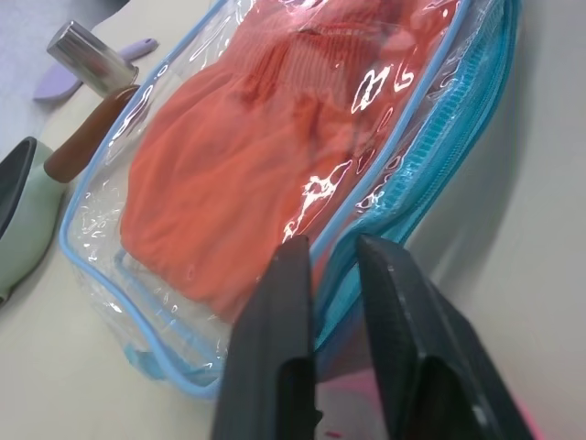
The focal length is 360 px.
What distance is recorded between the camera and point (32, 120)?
0.673 metres

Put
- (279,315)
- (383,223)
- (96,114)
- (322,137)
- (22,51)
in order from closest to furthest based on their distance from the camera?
(279,315) → (383,223) → (322,137) → (96,114) → (22,51)

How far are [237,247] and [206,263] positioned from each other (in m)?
0.017

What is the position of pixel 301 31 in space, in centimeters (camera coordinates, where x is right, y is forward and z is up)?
(0.4, 17.3, 9.1)

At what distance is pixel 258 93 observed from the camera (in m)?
0.172

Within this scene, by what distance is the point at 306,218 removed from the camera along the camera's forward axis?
12.8cm

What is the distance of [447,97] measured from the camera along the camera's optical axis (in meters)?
0.114

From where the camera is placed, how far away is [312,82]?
0.524 ft

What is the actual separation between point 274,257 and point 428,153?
62 millimetres

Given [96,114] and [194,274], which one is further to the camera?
[96,114]

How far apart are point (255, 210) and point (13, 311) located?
1.169 ft

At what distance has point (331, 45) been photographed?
16.1 cm

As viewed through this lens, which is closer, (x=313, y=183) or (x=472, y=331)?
(x=472, y=331)

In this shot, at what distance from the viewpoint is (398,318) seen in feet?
0.220

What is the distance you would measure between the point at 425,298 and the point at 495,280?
0.075 m

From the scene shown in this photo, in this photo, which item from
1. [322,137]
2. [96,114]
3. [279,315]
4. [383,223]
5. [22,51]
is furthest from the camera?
[22,51]

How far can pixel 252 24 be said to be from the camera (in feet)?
0.653

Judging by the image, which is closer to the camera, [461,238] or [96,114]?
[461,238]

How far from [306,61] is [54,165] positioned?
30.7 centimetres

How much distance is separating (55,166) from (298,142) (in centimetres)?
31.2

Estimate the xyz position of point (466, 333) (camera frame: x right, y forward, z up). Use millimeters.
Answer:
(31, 64, -20)

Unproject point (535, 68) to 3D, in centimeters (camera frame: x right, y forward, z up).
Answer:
(10.6, 15.6, 6.7)

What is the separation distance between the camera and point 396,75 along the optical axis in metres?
0.138
